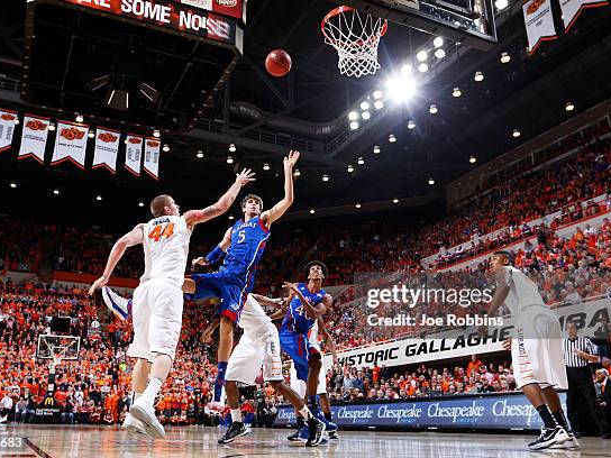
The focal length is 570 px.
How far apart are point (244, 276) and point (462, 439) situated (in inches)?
163

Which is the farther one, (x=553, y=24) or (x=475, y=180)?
(x=475, y=180)

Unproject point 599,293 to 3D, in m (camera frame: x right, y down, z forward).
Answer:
(6.38, 1.40, 12.45)

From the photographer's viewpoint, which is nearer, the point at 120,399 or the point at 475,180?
the point at 120,399

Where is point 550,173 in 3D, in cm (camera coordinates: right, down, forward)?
(965, -219, 2247)

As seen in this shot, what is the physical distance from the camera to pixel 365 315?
2131 centimetres

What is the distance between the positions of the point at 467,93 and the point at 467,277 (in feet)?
22.1

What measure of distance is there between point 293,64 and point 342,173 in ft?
21.7

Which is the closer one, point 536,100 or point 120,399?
point 120,399

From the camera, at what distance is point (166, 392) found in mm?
19313

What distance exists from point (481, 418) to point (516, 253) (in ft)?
35.2

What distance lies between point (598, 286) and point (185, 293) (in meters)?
10.5

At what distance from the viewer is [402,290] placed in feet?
66.0

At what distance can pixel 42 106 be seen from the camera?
764 cm

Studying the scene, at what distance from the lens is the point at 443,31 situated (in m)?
7.78

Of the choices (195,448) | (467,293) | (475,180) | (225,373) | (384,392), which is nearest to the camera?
(195,448)

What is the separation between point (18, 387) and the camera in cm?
1754

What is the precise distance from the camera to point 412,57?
17.9 meters

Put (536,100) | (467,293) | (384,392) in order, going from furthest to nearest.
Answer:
(536,100)
(467,293)
(384,392)

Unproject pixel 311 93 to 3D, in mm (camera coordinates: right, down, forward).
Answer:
(257, -5720, 23904)

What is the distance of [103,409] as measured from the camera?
18.3m

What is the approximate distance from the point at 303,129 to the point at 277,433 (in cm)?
1579

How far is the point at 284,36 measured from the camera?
759 inches
